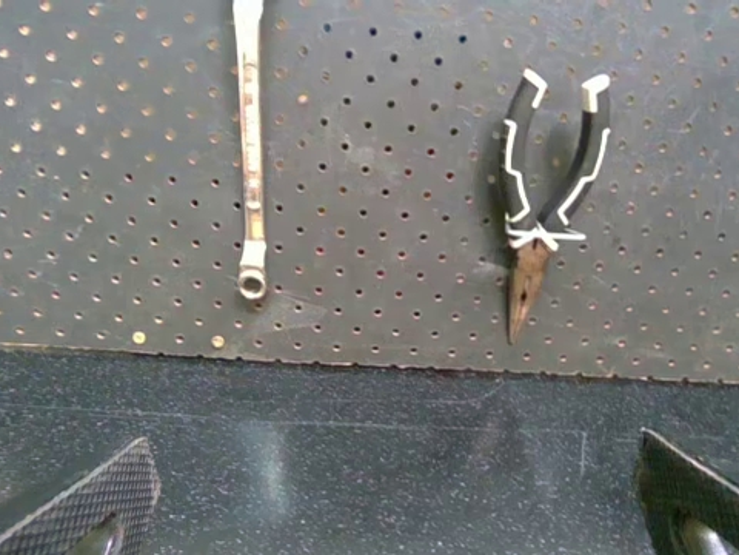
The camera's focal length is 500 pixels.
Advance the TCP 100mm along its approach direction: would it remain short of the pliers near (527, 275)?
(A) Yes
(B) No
A

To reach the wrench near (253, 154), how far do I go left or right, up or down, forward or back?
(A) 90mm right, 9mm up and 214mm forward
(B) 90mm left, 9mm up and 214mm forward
B

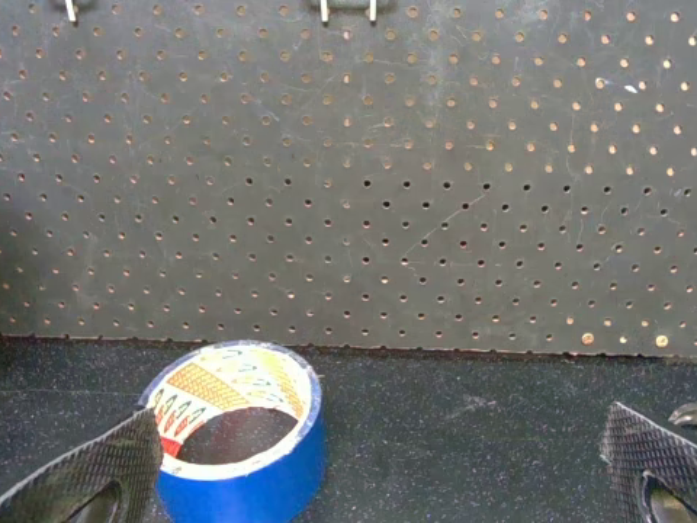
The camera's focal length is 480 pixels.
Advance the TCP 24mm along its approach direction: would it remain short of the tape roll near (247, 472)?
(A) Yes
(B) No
A

